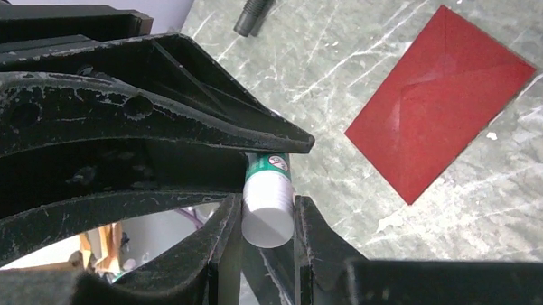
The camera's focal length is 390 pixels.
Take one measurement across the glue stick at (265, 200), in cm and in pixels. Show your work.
True size ≈ 1.7 cm
Opposite edges: (243, 200), (292, 200)
Apparent size = 292 - 243 = 49 px
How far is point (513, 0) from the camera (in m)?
0.330
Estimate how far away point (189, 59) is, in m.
0.178
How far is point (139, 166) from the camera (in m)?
0.157
